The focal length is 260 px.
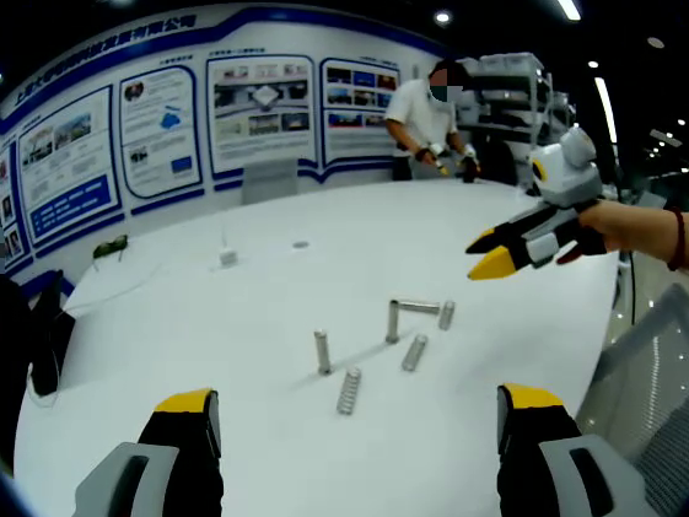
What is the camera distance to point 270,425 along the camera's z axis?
0.205 meters

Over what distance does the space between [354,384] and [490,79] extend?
2.905 metres

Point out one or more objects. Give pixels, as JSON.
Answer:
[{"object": "thin red band", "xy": [678, 222]}]

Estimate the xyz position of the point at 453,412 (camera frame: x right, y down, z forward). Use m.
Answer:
(0.106, 0.149, 0.206)

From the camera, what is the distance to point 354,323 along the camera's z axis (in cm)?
34.5

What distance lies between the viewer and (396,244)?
23.07 inches

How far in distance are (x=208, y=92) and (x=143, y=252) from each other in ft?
5.522

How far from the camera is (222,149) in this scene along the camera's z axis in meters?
1.863

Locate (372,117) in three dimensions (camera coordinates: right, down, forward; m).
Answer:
(0.285, -1.489, 2.442)

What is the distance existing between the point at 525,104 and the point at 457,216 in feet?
11.420

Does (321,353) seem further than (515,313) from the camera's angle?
No

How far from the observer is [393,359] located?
281mm

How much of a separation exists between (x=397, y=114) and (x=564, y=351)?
1.475m

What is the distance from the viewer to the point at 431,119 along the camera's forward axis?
4.537ft

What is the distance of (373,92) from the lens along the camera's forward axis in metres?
2.323

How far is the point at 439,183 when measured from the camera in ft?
4.587

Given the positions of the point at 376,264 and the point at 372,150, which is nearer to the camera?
the point at 376,264

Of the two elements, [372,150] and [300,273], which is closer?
[300,273]
